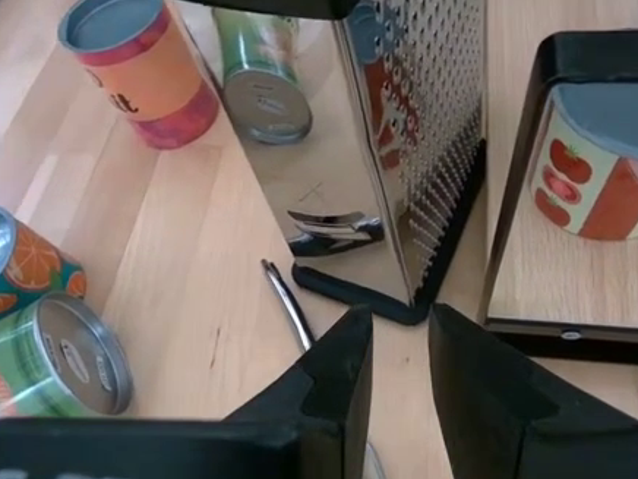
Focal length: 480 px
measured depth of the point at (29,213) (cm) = 33.8
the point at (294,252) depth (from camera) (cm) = 23.5
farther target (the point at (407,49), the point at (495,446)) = point at (407,49)
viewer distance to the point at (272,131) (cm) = 15.2
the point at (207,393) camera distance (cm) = 24.7
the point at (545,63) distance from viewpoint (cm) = 7.7
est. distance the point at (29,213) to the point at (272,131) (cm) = 26.1
